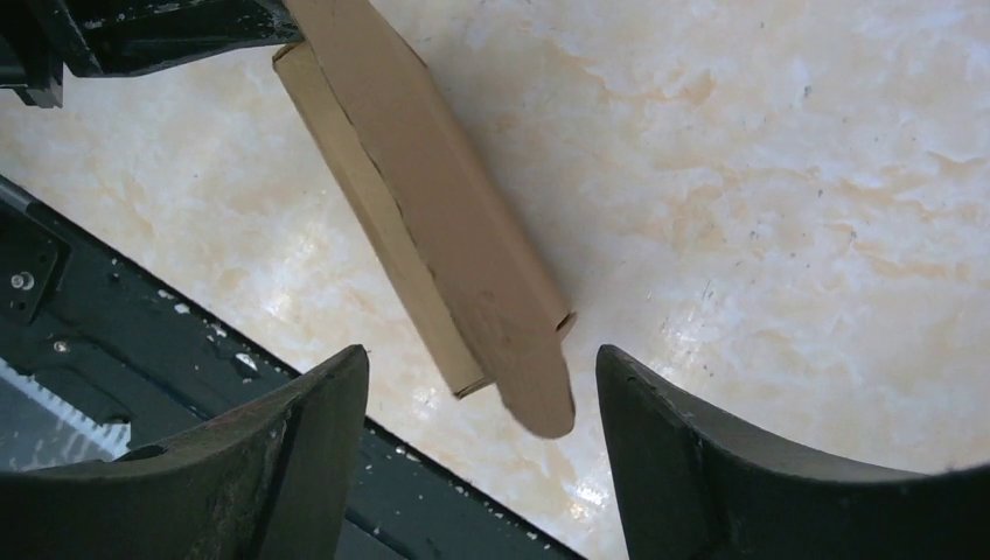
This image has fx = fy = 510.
If the hand keeps moving straight where it points, how far until the fingertips are level with the cardboard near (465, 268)? I need it in centimetres. No need to be exact. Format: JSON
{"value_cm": 5}
